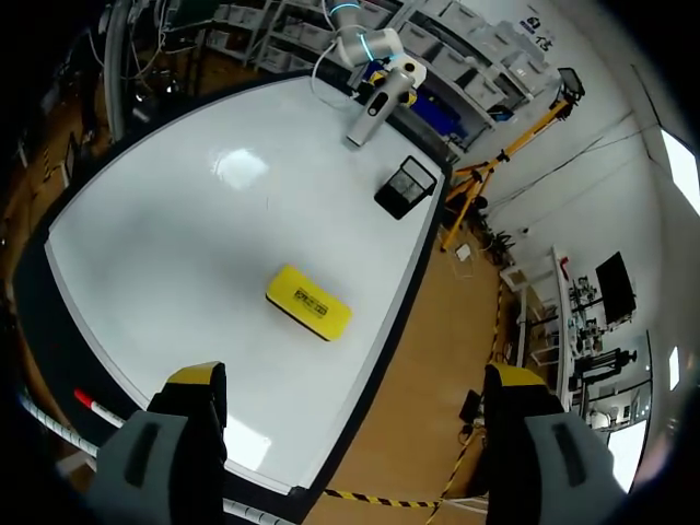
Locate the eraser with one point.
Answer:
[308,303]

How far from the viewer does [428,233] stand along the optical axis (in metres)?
0.501

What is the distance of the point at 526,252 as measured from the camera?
7.921 feet

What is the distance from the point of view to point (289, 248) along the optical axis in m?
0.325

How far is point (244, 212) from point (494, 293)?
2.351 metres

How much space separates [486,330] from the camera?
173.9cm

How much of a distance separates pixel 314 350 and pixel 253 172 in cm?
30.3

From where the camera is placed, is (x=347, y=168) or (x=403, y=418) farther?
(x=403, y=418)

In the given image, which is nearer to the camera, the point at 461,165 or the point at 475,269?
the point at 475,269

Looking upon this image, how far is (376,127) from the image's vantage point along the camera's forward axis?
406mm

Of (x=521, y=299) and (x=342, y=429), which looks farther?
(x=521, y=299)

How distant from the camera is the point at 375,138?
0.568 meters

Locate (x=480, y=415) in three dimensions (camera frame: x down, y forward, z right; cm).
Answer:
(113.0, 130.7, 95.9)

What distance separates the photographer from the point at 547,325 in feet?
8.160

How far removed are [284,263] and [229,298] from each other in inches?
3.66

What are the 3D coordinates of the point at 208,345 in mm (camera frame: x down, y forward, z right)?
(92, 223, -175)

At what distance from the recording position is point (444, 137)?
1577mm

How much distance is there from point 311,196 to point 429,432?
1497 millimetres
